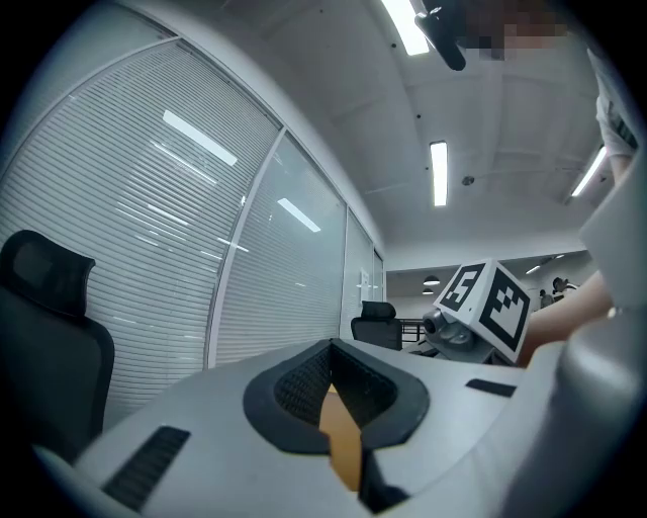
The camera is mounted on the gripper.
Is it the point at (328, 250) or the point at (244, 146) that's farther from the camera? Answer in a sentence.
The point at (328, 250) sits farther back.
Is the point at (429, 220) further away from the camera than the point at (375, 174)?
yep
Please tell me whether the point at (356, 297) or the point at (322, 225) is farther from the camera. Answer in a sentence.
It's the point at (356, 297).
In three-dimensional space, how far apart are the point at (322, 225) and the point at (356, 297)? Tell me briefly.
Roughly 3.1 feet.
How far away does the point at (327, 192) sit from the point where this was shot? Answer in a sentence.
The depth is 4.7 feet.
Checking: how far is the point at (327, 192) from the point at (429, 220)? Tell me briefly.
approx 10.2 feet
